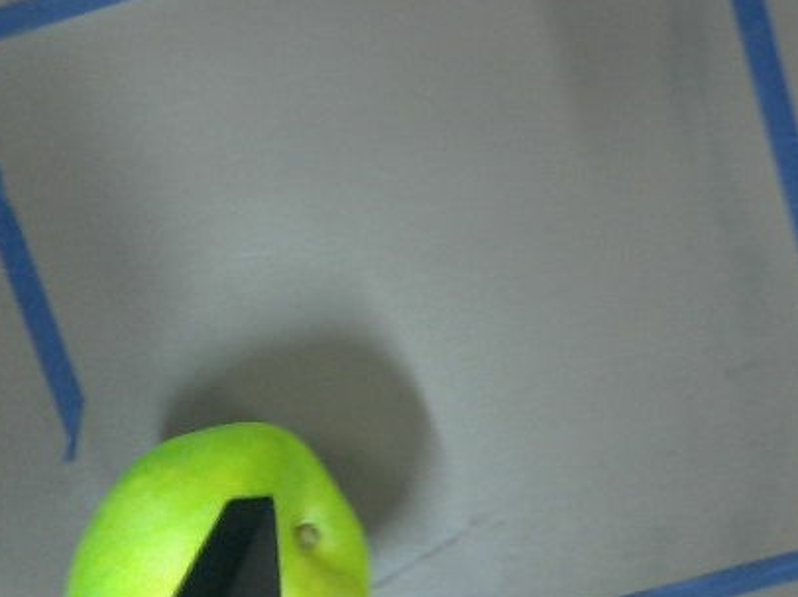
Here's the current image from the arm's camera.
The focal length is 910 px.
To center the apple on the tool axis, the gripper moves 10 centimetres to the left and 5 centimetres down.
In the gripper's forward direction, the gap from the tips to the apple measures 9 centimetres.
